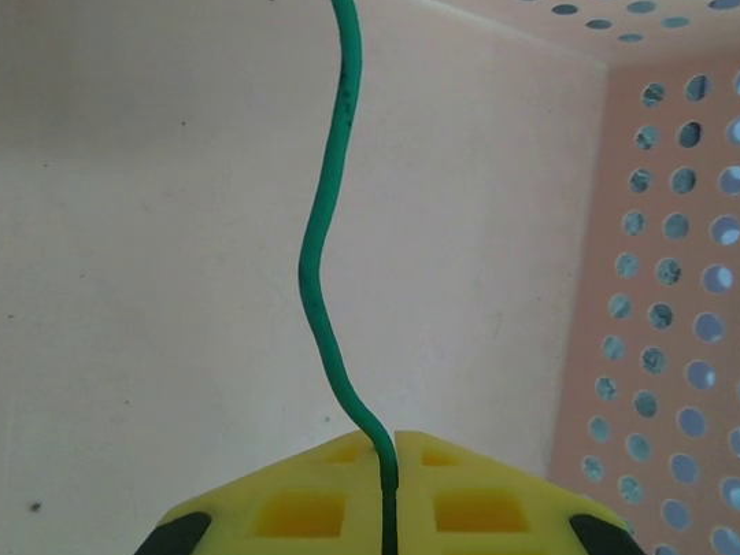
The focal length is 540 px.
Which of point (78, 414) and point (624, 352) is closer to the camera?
point (78, 414)

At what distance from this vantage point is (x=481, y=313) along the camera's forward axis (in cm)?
18.5

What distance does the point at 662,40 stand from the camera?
6.45 inches

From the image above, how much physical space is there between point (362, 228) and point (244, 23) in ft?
0.212

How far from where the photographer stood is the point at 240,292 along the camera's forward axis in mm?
151

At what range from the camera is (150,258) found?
0.140 metres

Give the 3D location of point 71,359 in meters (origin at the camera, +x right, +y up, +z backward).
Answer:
(-0.075, -0.021, -0.136)

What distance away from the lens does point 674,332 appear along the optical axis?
0.170m

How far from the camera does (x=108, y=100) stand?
13.0cm

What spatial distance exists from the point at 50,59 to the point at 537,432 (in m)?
0.194

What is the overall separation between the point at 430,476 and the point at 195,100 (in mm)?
111

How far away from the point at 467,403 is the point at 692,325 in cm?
7.6

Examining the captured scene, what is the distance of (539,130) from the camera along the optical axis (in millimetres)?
184

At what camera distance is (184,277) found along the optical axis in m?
0.144

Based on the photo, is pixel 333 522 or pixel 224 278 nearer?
pixel 333 522

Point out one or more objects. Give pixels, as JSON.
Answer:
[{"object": "green cable", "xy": [328, 202]}]

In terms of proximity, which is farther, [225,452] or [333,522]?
[225,452]

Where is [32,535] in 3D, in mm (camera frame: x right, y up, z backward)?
(-85, -65, -139)
